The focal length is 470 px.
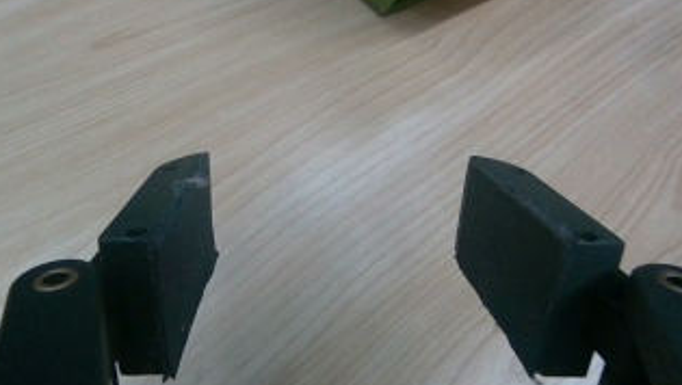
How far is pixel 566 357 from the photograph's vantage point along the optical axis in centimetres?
8.0

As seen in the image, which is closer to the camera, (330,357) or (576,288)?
(576,288)

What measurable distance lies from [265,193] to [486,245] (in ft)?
0.375

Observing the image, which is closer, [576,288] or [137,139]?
[576,288]

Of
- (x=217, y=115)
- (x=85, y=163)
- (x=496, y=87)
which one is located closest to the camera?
(x=85, y=163)

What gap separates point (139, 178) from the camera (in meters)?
0.187

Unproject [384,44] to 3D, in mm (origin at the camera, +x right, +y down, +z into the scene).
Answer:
(22, -77, 244)

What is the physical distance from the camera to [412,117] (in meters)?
0.221

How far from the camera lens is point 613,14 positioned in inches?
10.89

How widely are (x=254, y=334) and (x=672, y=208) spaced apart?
0.179 metres

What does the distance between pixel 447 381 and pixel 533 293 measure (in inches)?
3.68

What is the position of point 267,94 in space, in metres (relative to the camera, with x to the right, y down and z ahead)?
(-0.035, -0.047, 0.218)

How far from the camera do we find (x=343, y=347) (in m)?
0.164

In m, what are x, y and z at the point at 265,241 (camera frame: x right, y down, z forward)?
(-0.030, 0.019, 0.182)

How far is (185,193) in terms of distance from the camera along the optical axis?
83 millimetres

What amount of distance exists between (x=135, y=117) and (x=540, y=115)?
0.188 meters

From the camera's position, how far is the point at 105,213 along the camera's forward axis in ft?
0.583

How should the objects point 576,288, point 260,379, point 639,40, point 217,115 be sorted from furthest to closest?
point 639,40, point 217,115, point 260,379, point 576,288

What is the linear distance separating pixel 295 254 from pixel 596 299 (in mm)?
119

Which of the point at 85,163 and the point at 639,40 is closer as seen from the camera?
the point at 85,163

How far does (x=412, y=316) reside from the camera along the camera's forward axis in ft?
0.567

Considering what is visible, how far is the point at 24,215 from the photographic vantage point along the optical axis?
0.566 ft
